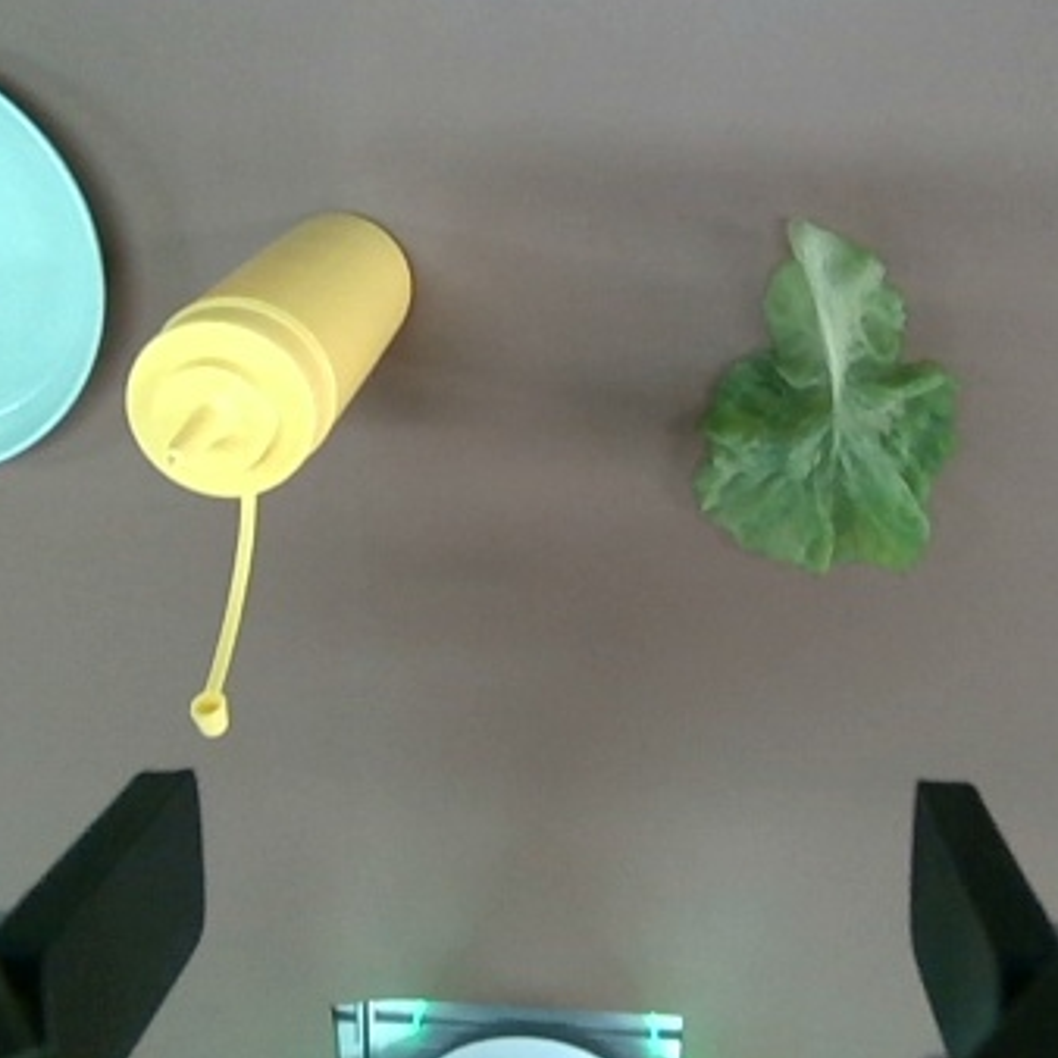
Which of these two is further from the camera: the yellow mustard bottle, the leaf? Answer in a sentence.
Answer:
Of the yellow mustard bottle and the leaf, the one farther from the camera is the leaf.
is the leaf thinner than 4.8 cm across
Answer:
no
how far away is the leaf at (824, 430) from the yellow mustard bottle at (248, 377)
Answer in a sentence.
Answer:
The Euclidean distance from the yellow mustard bottle at (248, 377) to the leaf at (824, 430) measures 26 cm.
